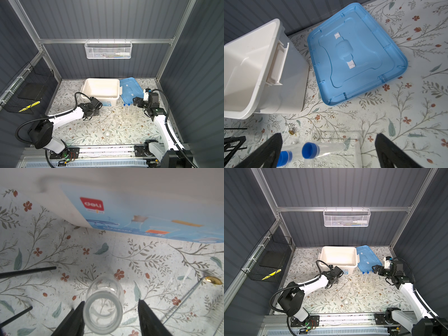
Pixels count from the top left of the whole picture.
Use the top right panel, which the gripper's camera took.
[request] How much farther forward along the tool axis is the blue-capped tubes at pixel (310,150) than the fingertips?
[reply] 7 millimetres
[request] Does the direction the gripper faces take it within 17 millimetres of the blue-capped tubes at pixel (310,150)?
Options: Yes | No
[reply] No
